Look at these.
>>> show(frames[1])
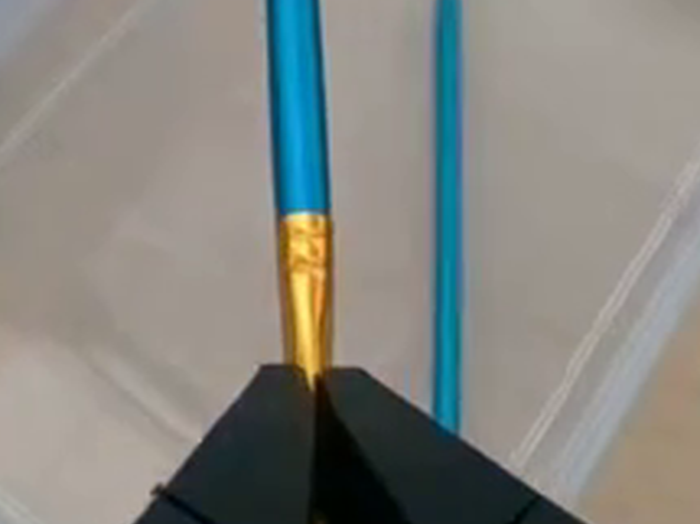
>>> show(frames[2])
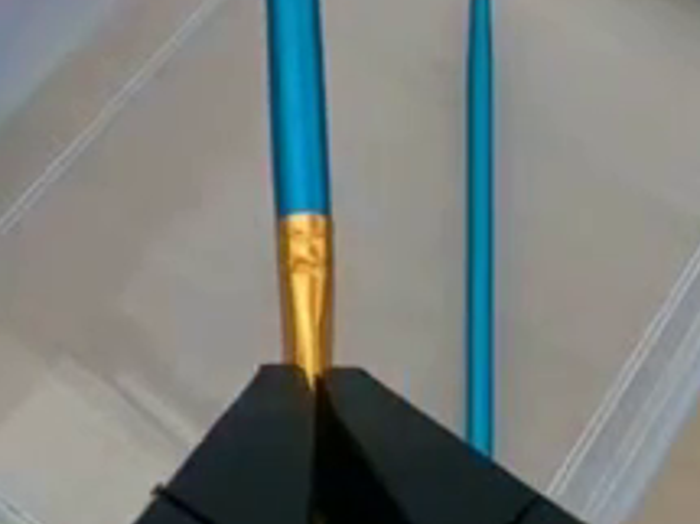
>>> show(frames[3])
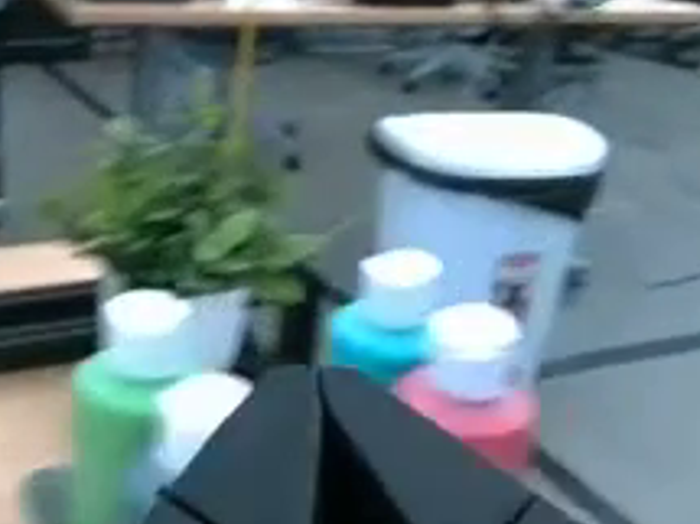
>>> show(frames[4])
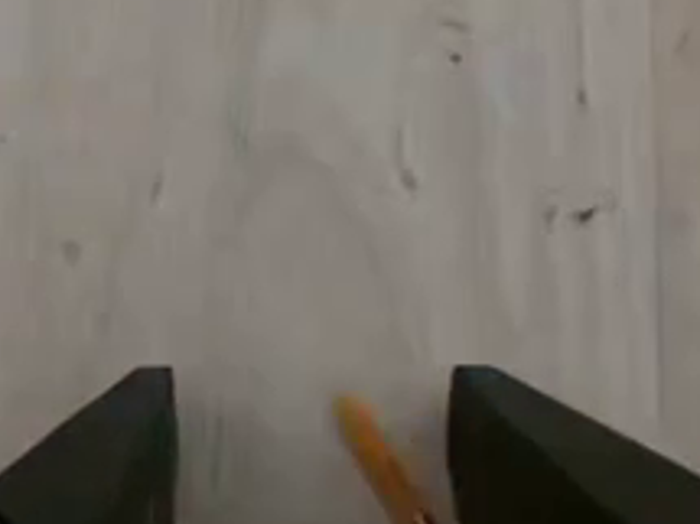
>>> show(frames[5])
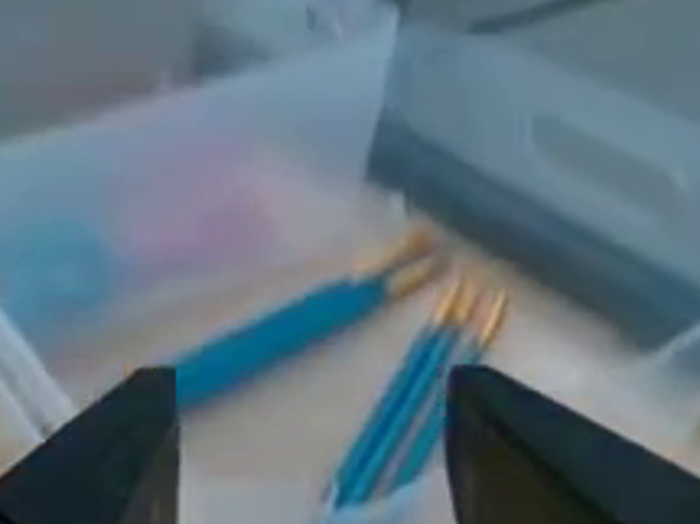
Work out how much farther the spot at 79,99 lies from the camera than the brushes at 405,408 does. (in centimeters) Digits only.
12.0

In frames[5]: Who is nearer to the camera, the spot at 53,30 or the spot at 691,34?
spot at 53,30

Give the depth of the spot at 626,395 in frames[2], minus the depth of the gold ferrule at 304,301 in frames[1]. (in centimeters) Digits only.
8.4

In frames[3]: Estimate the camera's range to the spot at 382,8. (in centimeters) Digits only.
246.2

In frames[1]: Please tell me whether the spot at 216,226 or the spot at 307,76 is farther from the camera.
spot at 216,226

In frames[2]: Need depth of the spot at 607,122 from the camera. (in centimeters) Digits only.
22.2

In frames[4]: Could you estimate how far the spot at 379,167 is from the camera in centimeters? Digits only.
12.1

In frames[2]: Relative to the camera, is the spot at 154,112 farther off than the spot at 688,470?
Yes.

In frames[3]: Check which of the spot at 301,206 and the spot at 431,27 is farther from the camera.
spot at 301,206

